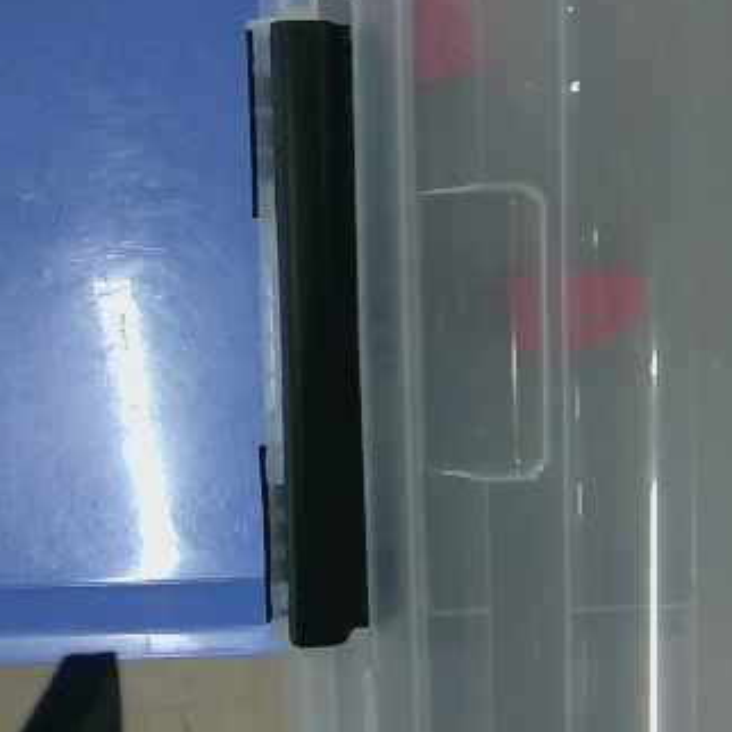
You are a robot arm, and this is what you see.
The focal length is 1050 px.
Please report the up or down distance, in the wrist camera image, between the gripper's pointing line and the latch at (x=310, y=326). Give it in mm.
up by 31 mm

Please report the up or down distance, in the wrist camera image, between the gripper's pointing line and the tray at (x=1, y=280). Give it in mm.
up by 26 mm

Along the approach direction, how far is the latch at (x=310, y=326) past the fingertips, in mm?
139 mm

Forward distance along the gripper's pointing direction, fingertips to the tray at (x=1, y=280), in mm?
308 mm

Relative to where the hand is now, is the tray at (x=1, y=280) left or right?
left

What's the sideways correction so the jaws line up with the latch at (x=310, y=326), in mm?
left by 28 mm

